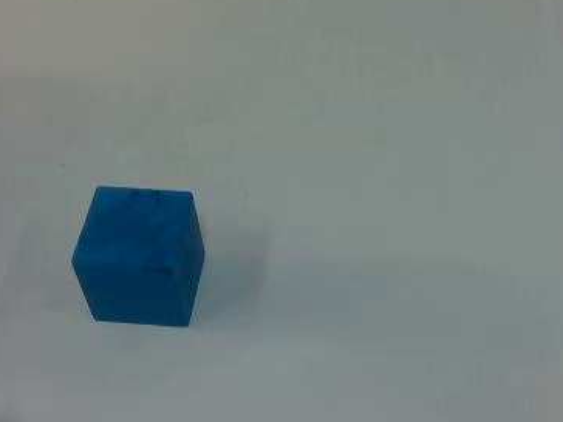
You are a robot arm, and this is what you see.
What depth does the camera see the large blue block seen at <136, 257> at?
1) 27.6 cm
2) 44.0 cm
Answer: 2)
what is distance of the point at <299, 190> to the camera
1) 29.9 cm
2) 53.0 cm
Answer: 2)
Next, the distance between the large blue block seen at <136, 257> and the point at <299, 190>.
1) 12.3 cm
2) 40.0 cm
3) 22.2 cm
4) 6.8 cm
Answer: 1)
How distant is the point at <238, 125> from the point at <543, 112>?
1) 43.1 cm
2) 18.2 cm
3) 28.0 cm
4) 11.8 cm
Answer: 2)
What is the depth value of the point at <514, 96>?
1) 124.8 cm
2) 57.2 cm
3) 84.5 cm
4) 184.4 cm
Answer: 2)
